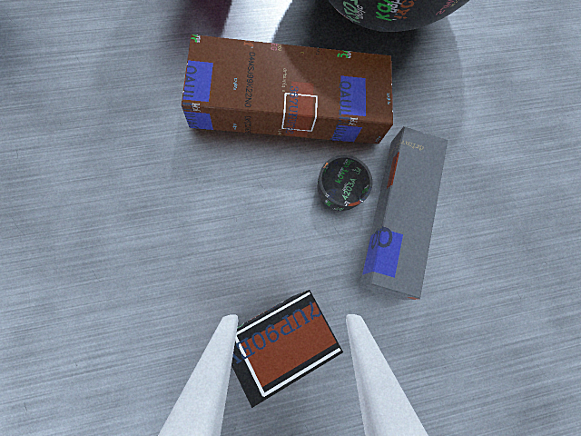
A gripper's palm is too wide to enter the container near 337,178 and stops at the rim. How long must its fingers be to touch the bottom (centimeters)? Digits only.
1.3
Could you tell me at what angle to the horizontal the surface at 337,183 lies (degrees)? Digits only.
0
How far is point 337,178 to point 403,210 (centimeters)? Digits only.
5.2
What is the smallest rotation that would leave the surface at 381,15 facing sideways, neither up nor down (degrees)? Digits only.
18
